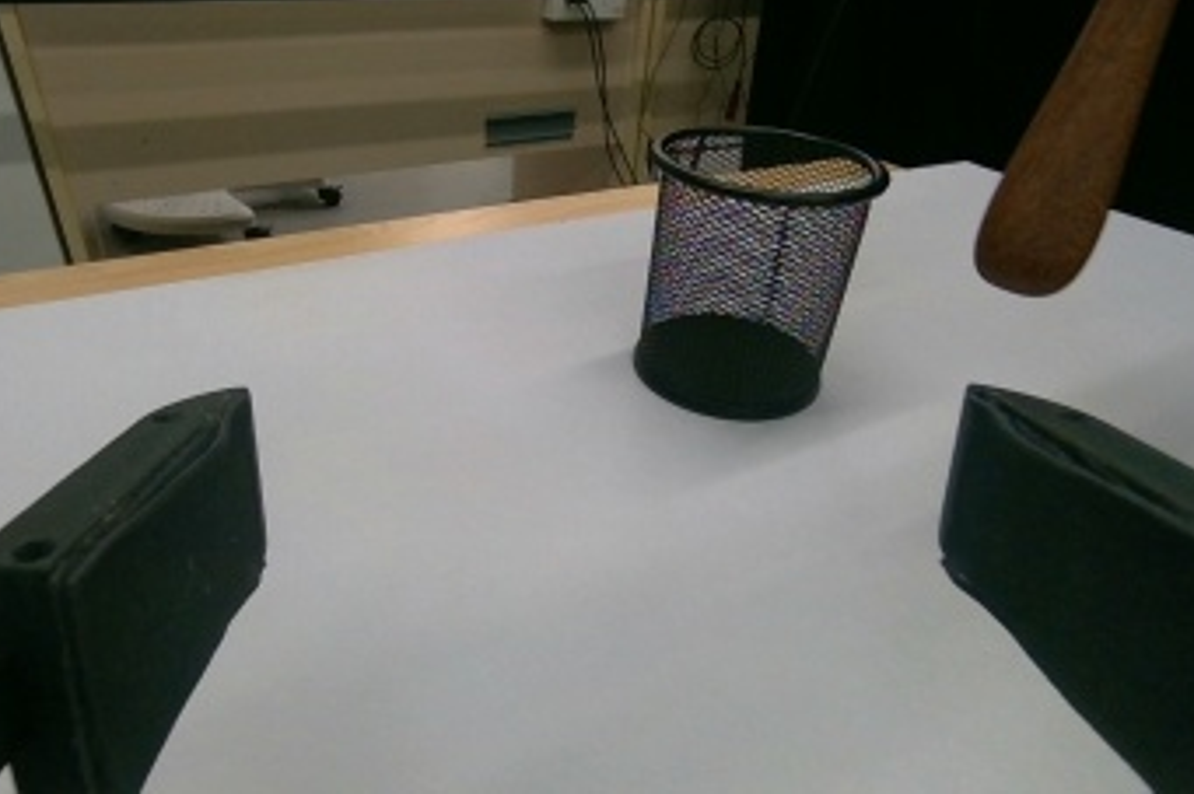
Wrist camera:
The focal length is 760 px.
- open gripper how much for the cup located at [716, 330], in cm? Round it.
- 7 cm
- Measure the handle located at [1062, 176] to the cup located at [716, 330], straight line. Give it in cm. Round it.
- 12 cm
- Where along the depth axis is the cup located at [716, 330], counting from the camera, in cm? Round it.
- 30 cm
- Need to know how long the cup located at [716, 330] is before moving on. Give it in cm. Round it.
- 13 cm
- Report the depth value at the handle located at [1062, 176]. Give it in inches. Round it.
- 8 in
